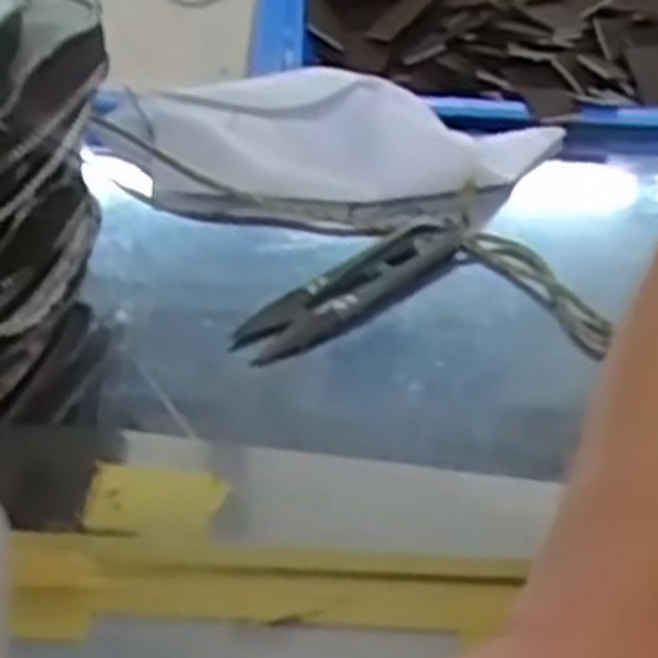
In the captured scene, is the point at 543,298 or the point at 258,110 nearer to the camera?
the point at 543,298

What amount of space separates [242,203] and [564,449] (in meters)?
0.164

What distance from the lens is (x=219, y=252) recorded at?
42.1 cm

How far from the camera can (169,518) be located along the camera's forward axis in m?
0.319

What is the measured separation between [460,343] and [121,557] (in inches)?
5.79

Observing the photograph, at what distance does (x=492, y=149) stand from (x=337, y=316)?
121mm

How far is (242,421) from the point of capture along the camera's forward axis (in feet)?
1.149

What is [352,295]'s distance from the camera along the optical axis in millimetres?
399

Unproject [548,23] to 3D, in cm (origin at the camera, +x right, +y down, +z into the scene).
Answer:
(10.1, -13.9, 52.4)

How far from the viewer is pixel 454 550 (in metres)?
0.317

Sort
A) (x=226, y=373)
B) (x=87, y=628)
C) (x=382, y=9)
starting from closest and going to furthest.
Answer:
(x=87, y=628) < (x=226, y=373) < (x=382, y=9)

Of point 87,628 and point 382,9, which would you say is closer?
point 87,628

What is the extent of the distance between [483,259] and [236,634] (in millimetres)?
188

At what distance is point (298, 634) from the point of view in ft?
0.963

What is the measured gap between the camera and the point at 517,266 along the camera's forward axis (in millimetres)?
423

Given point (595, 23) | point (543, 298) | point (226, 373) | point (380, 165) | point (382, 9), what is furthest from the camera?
point (382, 9)

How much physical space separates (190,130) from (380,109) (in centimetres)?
7.8

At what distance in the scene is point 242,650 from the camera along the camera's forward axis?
0.291 m

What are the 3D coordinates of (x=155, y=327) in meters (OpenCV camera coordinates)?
(-0.060, 0.000, 0.388)

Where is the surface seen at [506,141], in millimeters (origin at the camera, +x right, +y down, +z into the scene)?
(75, -79, 477)

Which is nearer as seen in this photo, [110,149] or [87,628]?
[87,628]

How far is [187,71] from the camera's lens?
0.554 m

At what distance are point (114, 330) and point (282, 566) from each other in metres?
0.118
